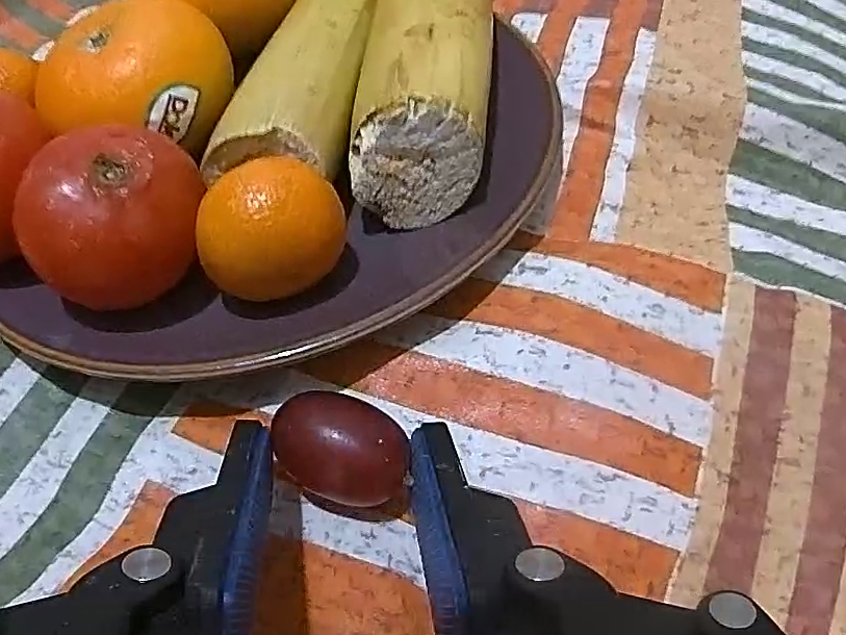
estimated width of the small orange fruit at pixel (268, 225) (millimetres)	34
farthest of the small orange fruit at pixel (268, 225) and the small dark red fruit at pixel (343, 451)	small orange fruit
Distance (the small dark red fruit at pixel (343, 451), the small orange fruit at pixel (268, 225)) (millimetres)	51
